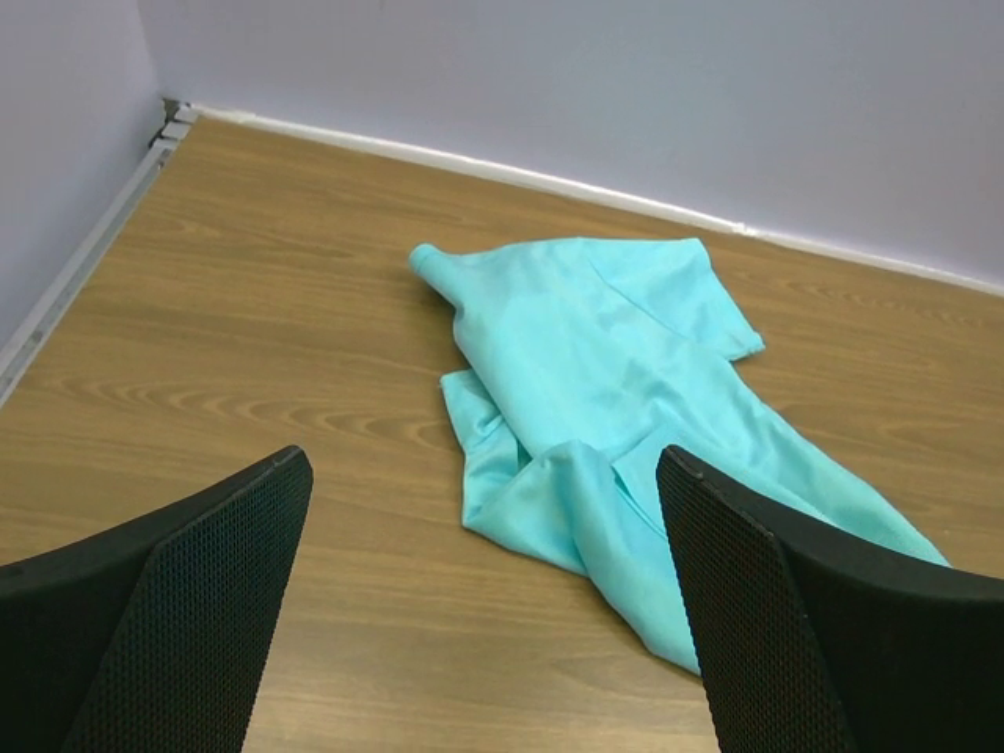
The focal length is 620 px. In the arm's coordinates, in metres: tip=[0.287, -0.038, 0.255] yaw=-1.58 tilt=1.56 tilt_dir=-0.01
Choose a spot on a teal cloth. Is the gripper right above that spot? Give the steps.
Teal cloth: pixel (601, 345)
Where the gripper would land: (396, 690)
Error right in the picture ≈ 0.127 m
Error up in the picture ≈ 0.241 m
Picture right, in the arm's axes = (cos(yaw), sin(yaw)) = (cos(-1.58), sin(-1.58)) = (-0.009, -1.000)
Picture up, in the arm's axes = (-sin(yaw), cos(yaw)) = (1.000, -0.009)
Move = error right × picture right + error up × picture up = 0.127 × (-0.009, -1.000) + 0.241 × (1.000, -0.009) = (0.240, -0.129) m
New position = tip + move = (0.287, -0.038) + (0.240, -0.129) = (0.527, -0.167) m
Length of the move = √(0.240² + (-0.129)²) = 0.272 m
Lined up (within 0.02 m)? 0.272 ≥ 0.02, so no
